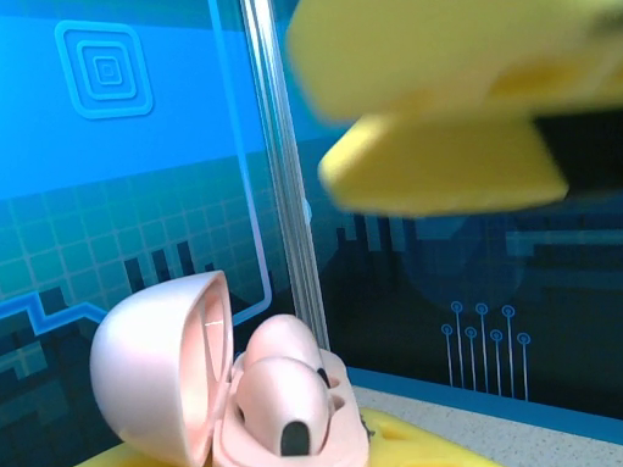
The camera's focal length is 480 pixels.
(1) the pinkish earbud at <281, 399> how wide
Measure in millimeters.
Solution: 12 millimeters
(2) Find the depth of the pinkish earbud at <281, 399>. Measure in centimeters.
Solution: 5.7 centimeters
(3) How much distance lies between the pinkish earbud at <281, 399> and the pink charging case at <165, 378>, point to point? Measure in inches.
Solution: 0.5 inches
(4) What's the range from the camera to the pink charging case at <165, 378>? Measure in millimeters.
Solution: 55 millimeters
